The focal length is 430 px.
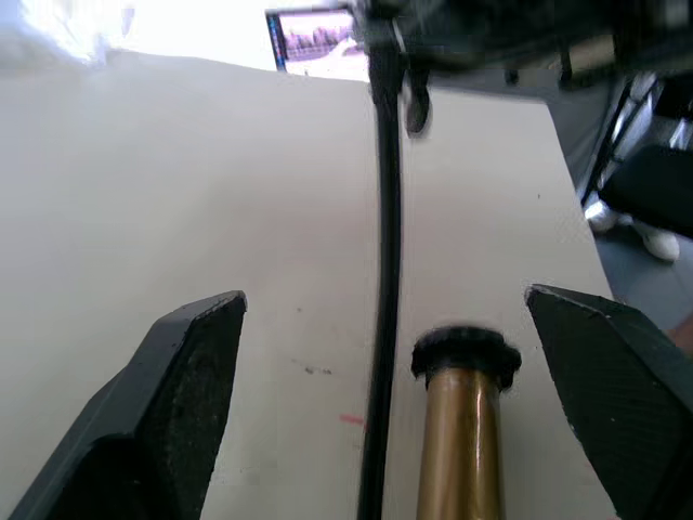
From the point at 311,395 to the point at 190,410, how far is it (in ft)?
0.401

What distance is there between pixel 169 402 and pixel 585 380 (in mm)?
72

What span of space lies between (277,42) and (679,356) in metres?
0.854

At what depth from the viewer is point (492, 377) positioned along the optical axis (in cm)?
17.1

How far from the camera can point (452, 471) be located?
14.6 cm

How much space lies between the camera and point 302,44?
0.803 m

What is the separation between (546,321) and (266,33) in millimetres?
831

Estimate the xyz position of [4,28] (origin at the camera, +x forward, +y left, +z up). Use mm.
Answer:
(489, 398, 272)

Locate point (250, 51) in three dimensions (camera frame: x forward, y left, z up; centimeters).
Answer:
(80.0, 18.1, 40.0)

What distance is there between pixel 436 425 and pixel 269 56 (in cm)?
80.1

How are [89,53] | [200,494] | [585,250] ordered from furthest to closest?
[89,53] → [585,250] → [200,494]

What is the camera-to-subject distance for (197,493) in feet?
0.229

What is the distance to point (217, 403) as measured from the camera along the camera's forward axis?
0.080 m

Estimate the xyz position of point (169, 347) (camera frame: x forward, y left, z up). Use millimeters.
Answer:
(68, 28, -14)

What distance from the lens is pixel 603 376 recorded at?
0.072 m

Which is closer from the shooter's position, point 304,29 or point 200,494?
point 200,494

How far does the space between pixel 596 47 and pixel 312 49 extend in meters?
0.788

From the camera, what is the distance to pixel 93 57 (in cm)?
51.2

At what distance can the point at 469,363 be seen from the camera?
0.173 meters

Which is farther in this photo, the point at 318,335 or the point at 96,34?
the point at 96,34

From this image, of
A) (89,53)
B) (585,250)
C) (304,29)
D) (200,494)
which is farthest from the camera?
(304,29)

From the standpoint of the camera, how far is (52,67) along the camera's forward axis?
1.678 ft

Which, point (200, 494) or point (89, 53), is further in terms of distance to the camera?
point (89, 53)
